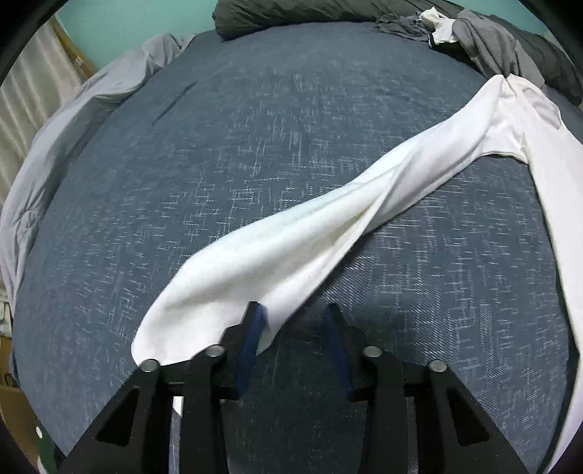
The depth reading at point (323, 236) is 5.1 in.
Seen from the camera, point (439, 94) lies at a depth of 7.8 in.
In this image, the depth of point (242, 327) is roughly 3.6 in.
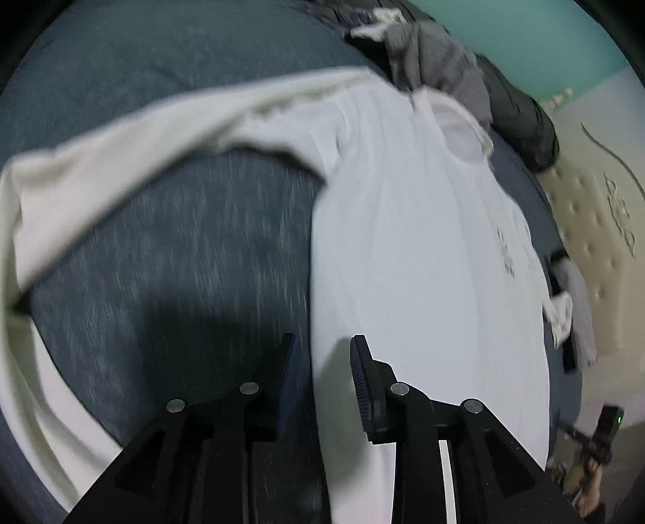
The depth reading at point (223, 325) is 3.9 in.
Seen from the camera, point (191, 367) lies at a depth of 3.4 in.
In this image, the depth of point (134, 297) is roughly 3.2 in.
